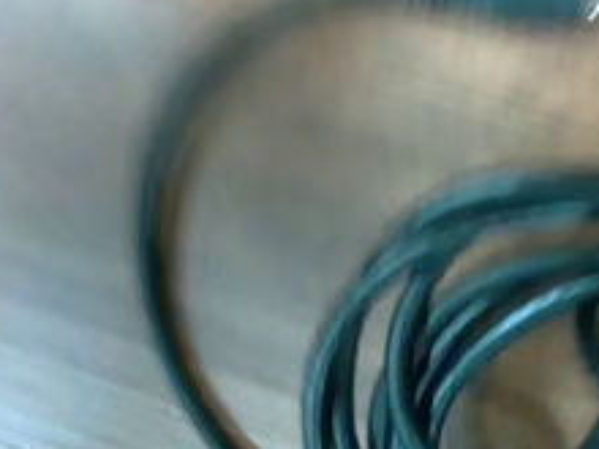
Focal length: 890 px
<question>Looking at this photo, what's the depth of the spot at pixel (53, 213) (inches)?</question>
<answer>Roughly 9.6in from the viewpoint.</answer>
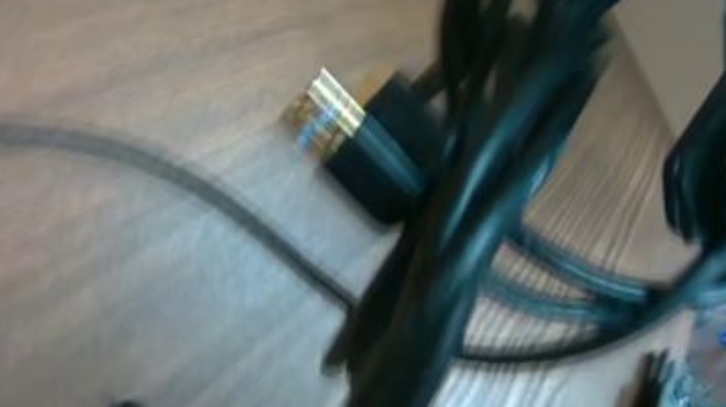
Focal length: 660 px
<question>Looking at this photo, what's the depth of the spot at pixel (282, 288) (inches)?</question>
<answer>Roughly 13.1in from the viewpoint.</answer>
